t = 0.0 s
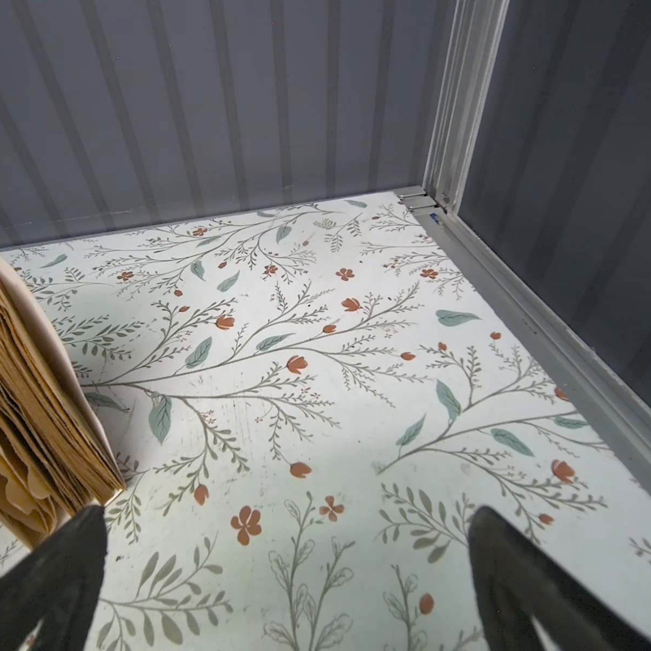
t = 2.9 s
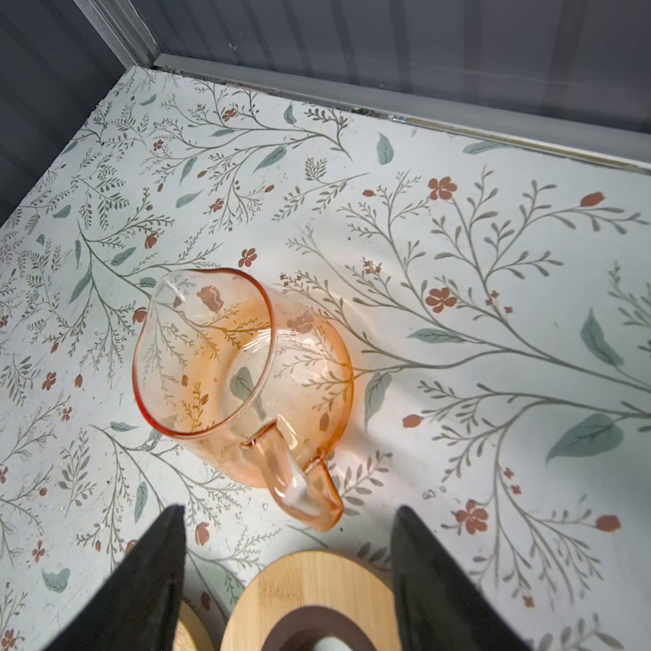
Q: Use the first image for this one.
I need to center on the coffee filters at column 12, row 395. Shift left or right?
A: I'm going with left.
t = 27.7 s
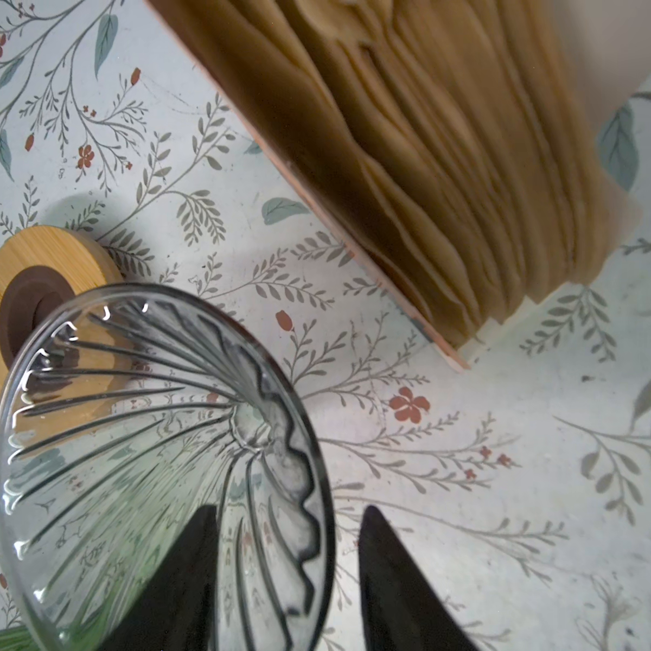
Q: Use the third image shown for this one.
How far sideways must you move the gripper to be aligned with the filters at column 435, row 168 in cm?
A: Just about 3.2 centimeters right.
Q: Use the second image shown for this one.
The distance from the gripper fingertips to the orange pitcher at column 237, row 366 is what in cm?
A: Distance is 16.4 centimeters.
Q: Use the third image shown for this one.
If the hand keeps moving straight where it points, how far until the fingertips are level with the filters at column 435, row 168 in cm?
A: The filters at column 435, row 168 is 1.9 centimeters ahead.
